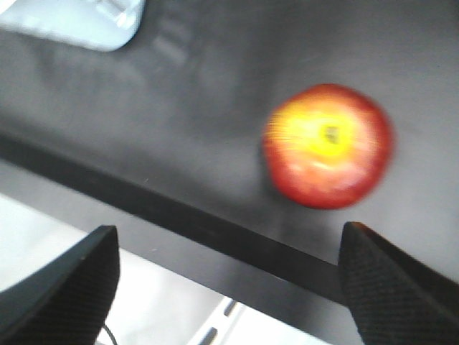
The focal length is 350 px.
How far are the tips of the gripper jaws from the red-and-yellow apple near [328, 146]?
About 101 millimeters.

